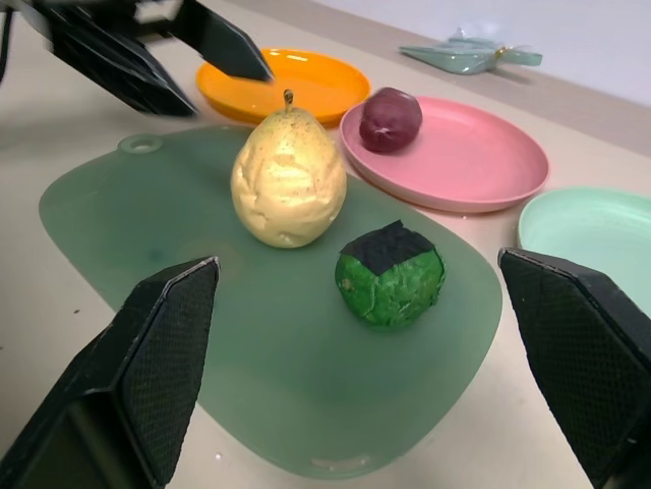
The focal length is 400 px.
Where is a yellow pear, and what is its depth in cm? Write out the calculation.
Position in the image: (288, 178)
Edge pixels: (249, 230), (327, 133)
Size in pixels = √((327 − 249)² + (230 − 133)²) = 124 px
Actual size ≈ 7.4 cm
Depth = focal length × actual size / size in pixels = 400 × 7.4 / 124 = 23.9 cm
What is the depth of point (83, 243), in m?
0.253
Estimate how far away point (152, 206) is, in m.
0.286
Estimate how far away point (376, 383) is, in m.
0.202
